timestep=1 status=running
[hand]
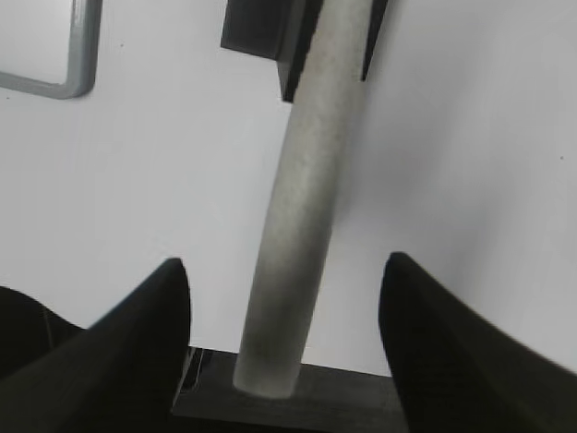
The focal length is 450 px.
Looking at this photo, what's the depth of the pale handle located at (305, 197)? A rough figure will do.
about 11 centimeters
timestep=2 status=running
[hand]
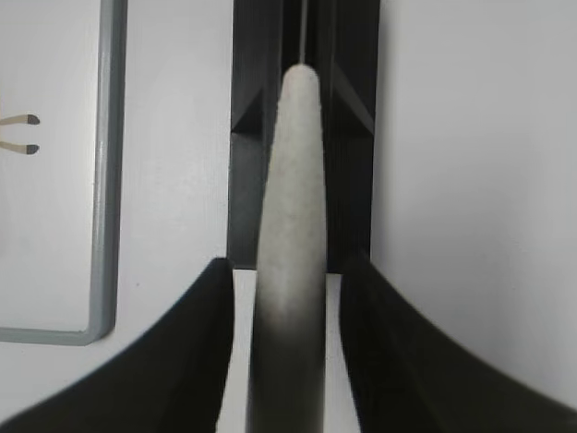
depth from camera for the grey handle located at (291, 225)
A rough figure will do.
about 11 centimeters
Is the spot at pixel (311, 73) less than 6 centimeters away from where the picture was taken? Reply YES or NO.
NO
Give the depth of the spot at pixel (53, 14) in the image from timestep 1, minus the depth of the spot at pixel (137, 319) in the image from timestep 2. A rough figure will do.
-4 centimeters
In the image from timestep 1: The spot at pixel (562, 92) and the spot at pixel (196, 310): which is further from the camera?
the spot at pixel (196, 310)
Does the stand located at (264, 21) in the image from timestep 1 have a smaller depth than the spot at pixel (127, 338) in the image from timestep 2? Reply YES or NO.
YES
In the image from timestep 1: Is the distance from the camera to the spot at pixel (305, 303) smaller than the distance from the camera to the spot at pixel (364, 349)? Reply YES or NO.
YES
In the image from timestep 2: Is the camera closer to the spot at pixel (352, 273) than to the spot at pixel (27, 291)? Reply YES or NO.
YES
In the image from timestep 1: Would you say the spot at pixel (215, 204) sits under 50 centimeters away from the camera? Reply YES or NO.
YES
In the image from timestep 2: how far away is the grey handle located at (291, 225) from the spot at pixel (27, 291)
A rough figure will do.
about 20 centimeters
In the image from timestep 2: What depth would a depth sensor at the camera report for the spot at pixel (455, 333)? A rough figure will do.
about 25 centimeters
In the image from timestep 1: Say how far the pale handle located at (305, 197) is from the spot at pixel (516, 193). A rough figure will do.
about 21 centimeters
